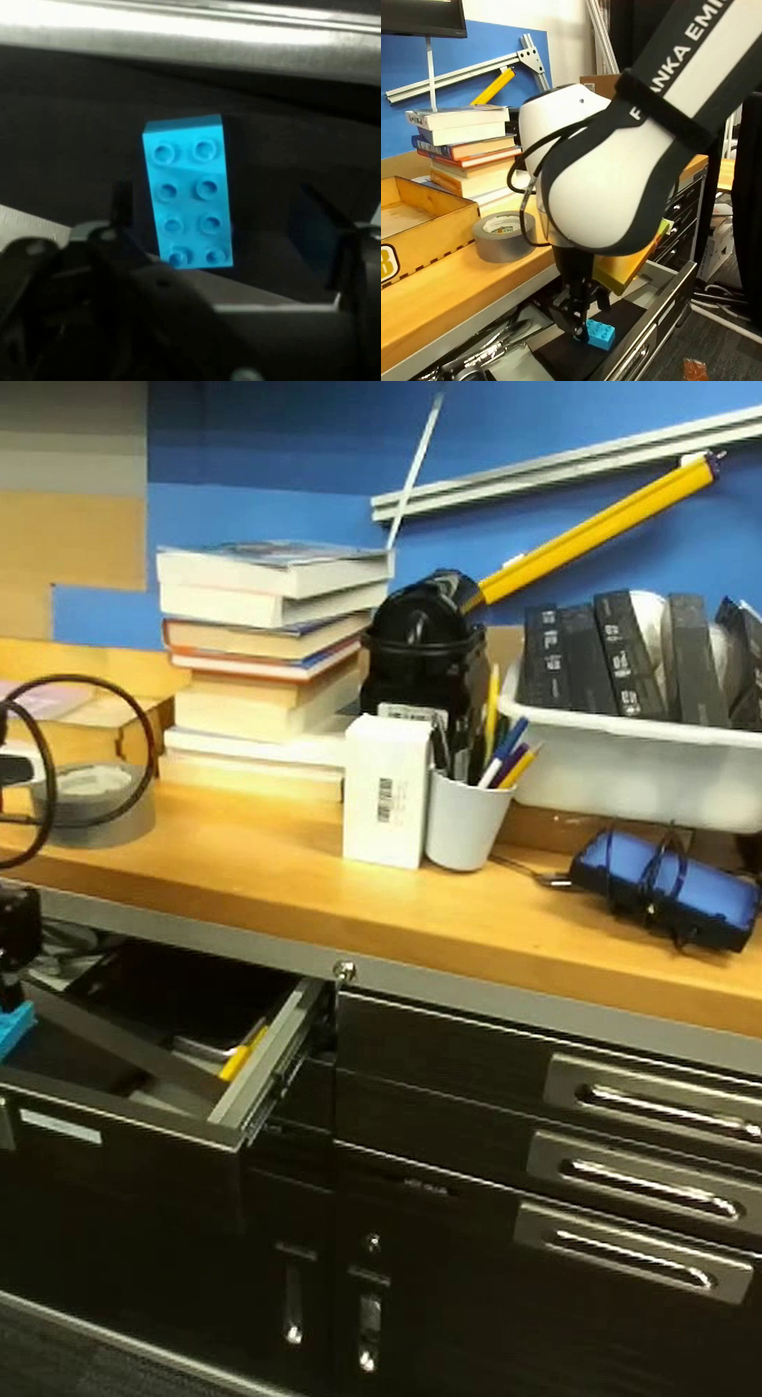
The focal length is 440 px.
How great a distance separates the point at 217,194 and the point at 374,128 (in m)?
0.08

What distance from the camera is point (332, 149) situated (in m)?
0.21

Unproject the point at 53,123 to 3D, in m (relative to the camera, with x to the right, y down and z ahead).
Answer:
(-0.067, -0.032, 0.208)

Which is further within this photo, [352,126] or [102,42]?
[352,126]

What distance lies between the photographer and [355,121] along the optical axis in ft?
0.68

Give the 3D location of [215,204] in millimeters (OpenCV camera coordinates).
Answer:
(11, 6, 198)

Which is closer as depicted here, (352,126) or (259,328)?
(259,328)

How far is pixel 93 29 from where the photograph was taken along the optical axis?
143 mm

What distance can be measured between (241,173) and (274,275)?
0.06 meters

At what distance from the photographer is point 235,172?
0.21m

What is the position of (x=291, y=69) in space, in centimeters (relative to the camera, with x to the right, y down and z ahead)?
(3.3, -4.0, 15.0)

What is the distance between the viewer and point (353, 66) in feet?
0.49

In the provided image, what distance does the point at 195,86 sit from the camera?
20.0 centimetres

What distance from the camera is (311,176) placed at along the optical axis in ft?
0.71

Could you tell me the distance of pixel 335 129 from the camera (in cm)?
20.8

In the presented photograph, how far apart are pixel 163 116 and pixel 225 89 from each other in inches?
1.19

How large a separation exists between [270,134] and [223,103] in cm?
2.6

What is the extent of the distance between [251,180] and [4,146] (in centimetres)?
12.3

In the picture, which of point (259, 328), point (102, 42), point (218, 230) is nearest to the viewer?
point (259, 328)

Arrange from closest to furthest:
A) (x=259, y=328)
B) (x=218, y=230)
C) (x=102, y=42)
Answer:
(x=259, y=328) < (x=102, y=42) < (x=218, y=230)

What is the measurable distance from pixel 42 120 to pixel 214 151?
86 mm

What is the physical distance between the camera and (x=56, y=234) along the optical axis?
0.724 feet
